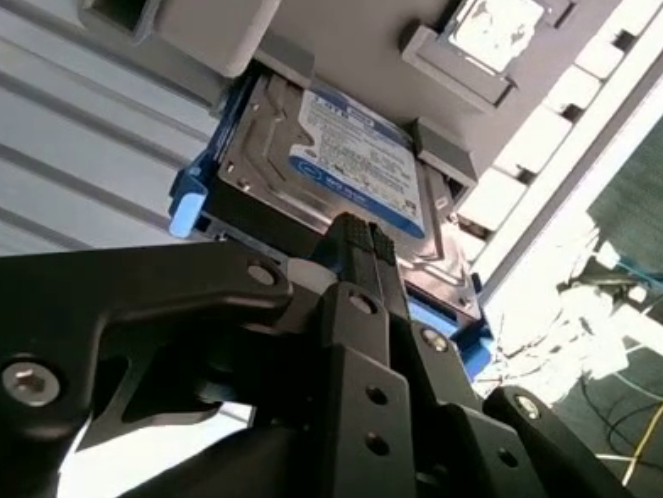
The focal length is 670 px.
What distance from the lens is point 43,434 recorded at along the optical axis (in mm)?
65

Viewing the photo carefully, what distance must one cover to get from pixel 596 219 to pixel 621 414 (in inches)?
20.24

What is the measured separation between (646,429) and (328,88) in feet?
4.93

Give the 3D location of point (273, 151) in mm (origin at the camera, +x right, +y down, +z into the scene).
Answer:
(-21, -34, 237)

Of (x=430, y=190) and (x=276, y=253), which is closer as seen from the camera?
(x=276, y=253)

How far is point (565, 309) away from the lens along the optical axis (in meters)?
1.40

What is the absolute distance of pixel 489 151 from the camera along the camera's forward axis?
0.36m

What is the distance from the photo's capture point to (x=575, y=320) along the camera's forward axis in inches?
55.61

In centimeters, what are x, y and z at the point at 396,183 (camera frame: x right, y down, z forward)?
(2.7, -2.6, 27.9)

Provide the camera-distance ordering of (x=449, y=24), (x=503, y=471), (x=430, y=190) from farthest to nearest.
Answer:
(x=449, y=24), (x=430, y=190), (x=503, y=471)

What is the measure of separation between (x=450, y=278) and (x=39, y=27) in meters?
0.24

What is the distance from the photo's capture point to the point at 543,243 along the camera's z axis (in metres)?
0.39

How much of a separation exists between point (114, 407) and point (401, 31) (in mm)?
270

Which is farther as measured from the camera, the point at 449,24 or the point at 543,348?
the point at 543,348

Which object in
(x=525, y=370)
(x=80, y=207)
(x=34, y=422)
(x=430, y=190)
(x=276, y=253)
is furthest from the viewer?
(x=525, y=370)

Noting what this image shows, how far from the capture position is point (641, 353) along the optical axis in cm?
144.2

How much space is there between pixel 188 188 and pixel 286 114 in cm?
8.3

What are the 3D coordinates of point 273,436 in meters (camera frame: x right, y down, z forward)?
(-0.008, 0.025, 0.086)

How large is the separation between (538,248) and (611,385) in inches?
49.38

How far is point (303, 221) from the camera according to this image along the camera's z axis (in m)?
0.21

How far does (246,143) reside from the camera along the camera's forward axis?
0.23m

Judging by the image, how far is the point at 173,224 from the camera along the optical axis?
20.1 cm

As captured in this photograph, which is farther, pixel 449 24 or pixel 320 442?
pixel 449 24
